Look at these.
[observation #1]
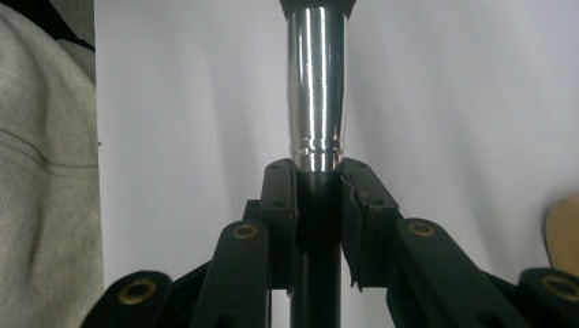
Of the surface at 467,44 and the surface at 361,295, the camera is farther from the surface at 467,44.
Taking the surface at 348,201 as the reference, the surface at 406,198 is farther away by 0.110 m.
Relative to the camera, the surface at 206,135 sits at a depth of 0.214 m.
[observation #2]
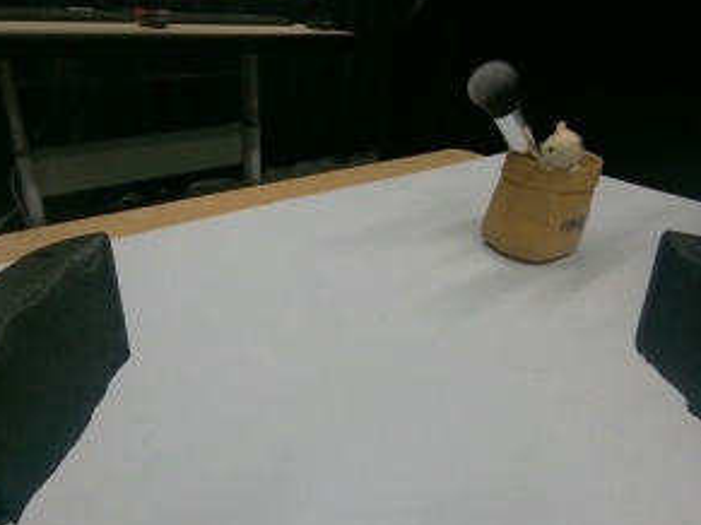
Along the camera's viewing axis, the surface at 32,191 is 1.451 m out.
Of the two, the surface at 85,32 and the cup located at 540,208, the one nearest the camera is the cup located at 540,208.
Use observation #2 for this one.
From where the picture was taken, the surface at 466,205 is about 0.533 m away.
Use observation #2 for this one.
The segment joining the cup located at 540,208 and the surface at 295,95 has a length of 2.086 m.
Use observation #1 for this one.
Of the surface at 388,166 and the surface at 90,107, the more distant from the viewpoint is the surface at 90,107.
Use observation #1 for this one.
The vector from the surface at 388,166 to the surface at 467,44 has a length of 0.108 m.
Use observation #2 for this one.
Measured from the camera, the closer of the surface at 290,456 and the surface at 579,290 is the surface at 290,456.
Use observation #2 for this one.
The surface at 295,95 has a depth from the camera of 2.322 m.
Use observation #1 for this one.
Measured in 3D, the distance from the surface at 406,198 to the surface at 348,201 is 0.126 m.
